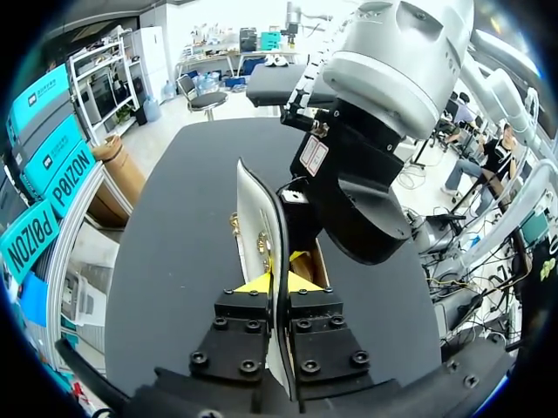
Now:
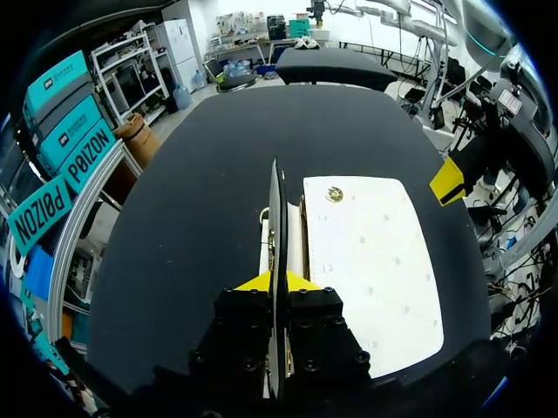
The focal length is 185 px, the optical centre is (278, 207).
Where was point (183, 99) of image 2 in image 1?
[153, 111]
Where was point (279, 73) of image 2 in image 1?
[248, 94]
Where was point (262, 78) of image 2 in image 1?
[230, 91]
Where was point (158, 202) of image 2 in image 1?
[159, 237]
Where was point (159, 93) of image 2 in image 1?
[130, 104]
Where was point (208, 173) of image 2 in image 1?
[201, 212]
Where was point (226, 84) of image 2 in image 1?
[197, 101]
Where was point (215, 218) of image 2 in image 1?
[214, 251]
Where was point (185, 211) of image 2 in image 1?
[187, 245]
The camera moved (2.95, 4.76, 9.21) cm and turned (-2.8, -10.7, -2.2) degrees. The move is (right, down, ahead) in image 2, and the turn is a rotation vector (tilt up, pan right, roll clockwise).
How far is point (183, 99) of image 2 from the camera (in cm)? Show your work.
Same point in image 1: (153, 111)
Lens distortion: too large to triangulate
Depth ≈ 265.8 cm
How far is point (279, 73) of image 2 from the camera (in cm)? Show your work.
Same point in image 1: (248, 94)
Lens distortion: too large to triangulate
Depth ≈ 80.9 cm
